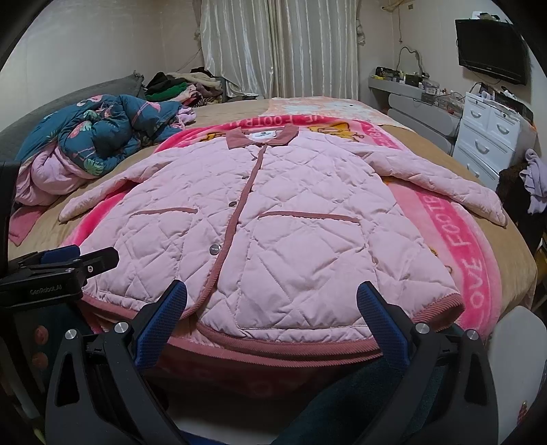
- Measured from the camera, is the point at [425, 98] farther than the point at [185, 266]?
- yes
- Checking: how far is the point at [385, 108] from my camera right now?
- 2282 millimeters
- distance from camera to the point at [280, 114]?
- 1035 millimeters
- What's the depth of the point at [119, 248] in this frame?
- 268 millimeters
